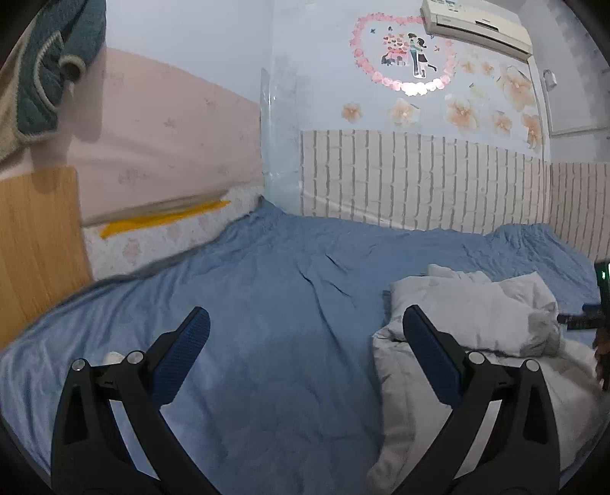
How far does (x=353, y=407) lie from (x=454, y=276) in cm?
49.6

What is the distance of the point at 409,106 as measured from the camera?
3.861 ft

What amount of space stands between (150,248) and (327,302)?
24.45 inches

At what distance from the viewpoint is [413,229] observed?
1.40 m

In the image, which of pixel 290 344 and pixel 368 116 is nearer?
pixel 290 344

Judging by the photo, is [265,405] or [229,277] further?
[229,277]

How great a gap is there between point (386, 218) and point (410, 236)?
0.27m

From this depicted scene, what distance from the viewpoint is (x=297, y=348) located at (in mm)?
434

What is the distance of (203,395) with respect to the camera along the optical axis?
288mm

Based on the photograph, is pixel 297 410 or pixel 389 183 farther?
pixel 389 183

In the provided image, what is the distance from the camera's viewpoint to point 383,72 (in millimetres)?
1148

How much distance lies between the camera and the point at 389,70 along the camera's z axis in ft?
3.71

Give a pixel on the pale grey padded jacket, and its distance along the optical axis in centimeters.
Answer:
[468,327], 33.0 centimeters

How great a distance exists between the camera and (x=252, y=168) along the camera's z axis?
135.3cm

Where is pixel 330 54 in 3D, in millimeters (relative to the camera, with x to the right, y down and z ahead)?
(180, -1278, 1198)

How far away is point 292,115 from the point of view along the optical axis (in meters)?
1.40

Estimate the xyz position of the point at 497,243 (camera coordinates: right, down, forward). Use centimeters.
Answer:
(110.7, -1.1, 101.9)

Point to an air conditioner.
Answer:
[477, 25]

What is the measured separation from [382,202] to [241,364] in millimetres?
1290
